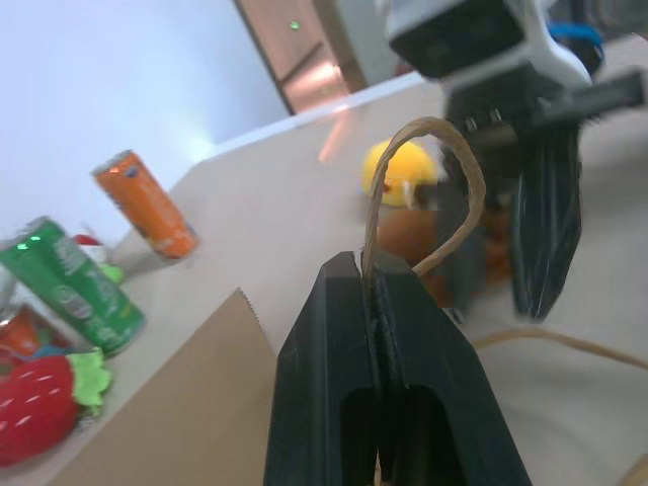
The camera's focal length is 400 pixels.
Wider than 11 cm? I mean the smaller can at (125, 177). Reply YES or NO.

NO.

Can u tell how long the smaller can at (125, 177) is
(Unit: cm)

Around 14.0 cm, longest side.

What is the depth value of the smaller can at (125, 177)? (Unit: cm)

Close to 45.4 cm.

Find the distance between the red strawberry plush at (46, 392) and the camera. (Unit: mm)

Approximately 315 mm.

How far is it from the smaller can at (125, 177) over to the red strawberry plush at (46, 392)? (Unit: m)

I'd say 0.239 m.

